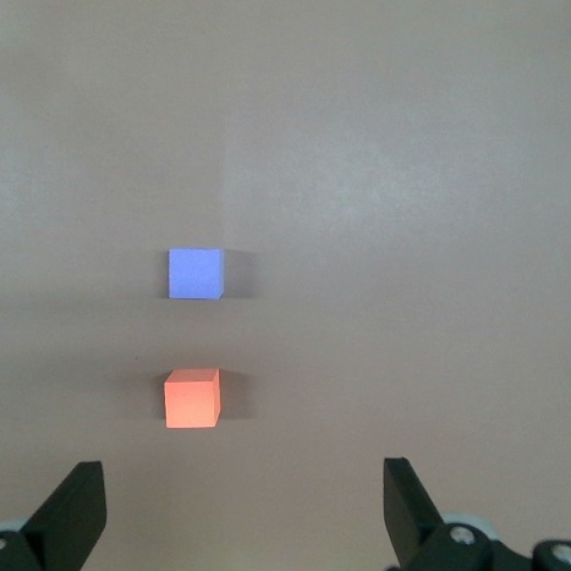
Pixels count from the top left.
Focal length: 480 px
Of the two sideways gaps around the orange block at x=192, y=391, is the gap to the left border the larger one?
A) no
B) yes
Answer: A) no
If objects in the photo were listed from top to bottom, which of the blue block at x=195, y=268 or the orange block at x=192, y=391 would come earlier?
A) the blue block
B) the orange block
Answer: A) the blue block
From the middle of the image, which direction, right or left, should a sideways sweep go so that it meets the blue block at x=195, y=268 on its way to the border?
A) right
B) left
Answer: B) left
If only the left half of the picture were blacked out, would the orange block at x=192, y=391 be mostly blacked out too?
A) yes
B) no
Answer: A) yes
